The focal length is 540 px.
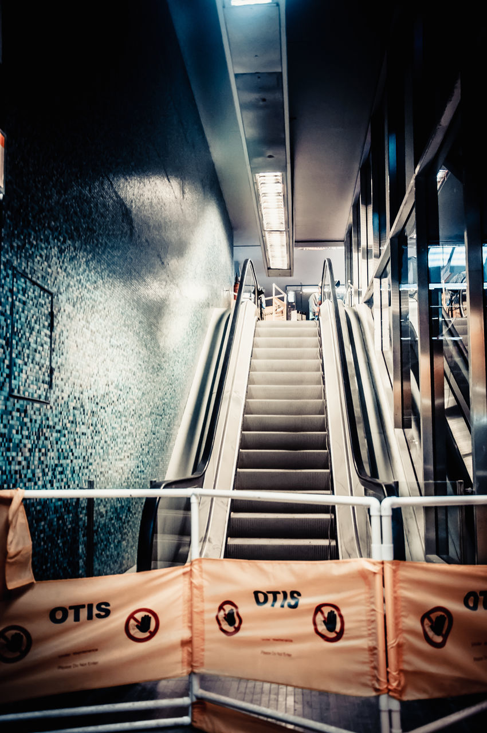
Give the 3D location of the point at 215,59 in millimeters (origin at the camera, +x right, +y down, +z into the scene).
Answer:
(-380, -4106, 7211)

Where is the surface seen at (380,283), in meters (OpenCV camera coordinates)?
(2.01, -1.22, 7.93)

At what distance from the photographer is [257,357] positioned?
808cm

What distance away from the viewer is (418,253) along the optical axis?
4.92 meters

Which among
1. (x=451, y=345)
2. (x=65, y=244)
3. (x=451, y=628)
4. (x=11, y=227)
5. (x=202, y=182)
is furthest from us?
(x=202, y=182)

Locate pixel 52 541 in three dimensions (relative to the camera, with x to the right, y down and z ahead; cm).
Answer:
(-112, 103, 317)

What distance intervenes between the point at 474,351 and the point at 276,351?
4816 mm

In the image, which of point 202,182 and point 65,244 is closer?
point 65,244

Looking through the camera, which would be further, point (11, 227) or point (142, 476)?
point (142, 476)

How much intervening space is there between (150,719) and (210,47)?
7282 mm

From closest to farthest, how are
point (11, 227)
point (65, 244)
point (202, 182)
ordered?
point (11, 227) → point (65, 244) → point (202, 182)

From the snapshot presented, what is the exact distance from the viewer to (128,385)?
4734 mm

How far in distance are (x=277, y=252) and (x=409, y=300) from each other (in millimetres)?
7336

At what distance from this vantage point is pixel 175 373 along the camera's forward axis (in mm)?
6645

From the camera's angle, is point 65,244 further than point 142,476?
No

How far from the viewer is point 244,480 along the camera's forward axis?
533 centimetres

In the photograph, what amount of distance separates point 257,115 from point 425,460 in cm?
478

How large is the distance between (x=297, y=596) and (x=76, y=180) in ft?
9.52

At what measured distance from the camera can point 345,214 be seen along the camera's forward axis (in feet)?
40.3

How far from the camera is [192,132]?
26.4ft

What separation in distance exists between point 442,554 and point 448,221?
273 cm

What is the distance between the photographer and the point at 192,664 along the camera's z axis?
2389 millimetres

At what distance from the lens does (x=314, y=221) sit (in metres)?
12.8
